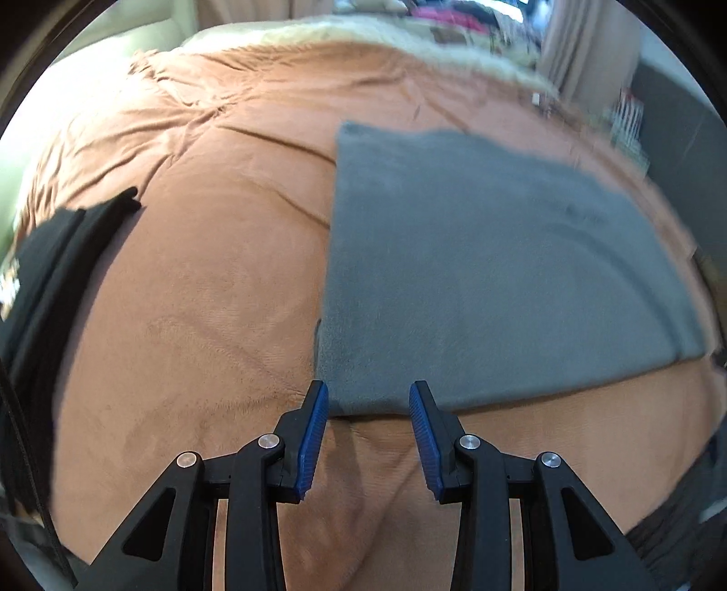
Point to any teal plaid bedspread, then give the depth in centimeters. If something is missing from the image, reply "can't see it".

can't see it

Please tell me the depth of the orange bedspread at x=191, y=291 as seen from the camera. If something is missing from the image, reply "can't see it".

16.4 cm

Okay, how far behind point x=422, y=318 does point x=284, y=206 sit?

4.9 cm

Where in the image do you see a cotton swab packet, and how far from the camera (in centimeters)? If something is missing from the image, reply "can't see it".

can't see it

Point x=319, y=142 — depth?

27.9 cm

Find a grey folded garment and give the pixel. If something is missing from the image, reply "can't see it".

x=491, y=272

